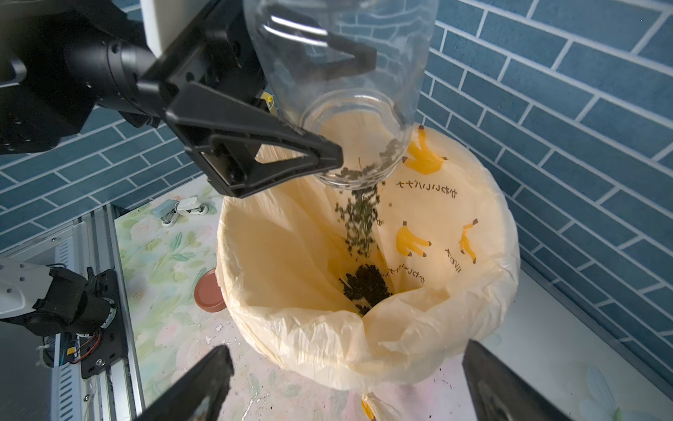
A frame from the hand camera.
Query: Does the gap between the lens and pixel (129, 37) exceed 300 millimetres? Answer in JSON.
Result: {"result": false}
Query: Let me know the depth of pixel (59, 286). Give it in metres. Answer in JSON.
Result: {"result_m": 0.387}
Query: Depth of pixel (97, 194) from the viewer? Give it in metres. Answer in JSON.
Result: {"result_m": 0.602}
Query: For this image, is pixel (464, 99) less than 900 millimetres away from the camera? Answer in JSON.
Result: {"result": true}
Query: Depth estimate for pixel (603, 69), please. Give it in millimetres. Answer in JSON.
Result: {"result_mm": 291}
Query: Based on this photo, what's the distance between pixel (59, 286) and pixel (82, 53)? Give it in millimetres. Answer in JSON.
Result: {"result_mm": 443}
